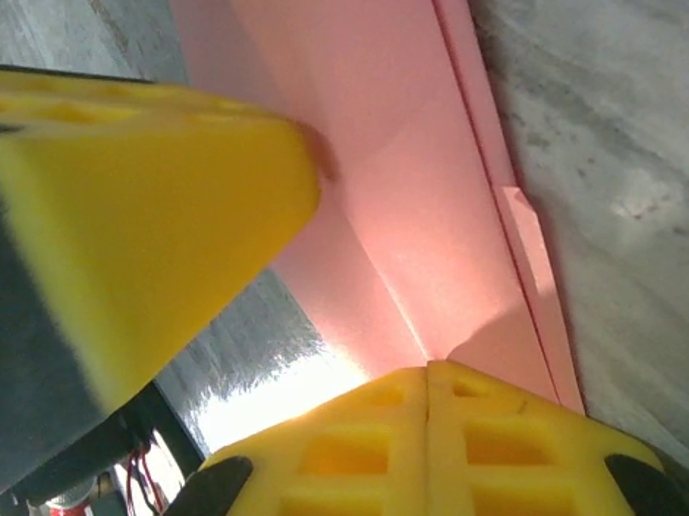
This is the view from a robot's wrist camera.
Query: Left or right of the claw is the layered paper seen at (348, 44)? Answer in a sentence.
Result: In the photo, the layered paper seen at (348, 44) is found to the left of the gripper.
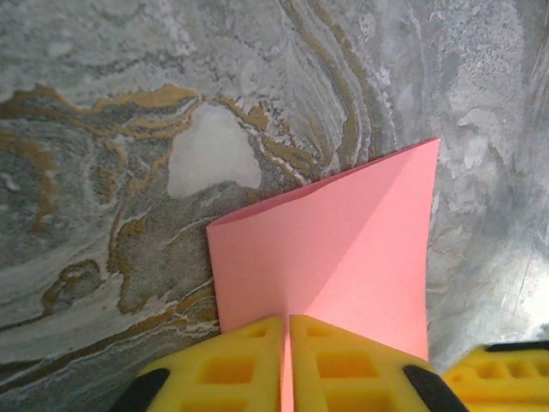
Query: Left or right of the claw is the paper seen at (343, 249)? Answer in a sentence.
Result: In the photo, the paper seen at (343, 249) is found to the right of the gripper.
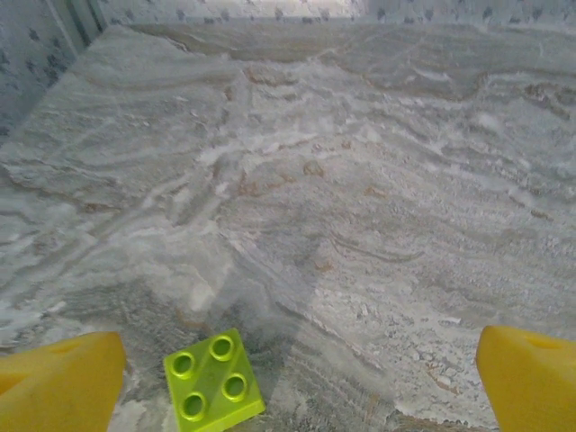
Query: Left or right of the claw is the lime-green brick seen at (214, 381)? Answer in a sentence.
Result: In the photo, the lime-green brick seen at (214, 381) is found to the left of the gripper.
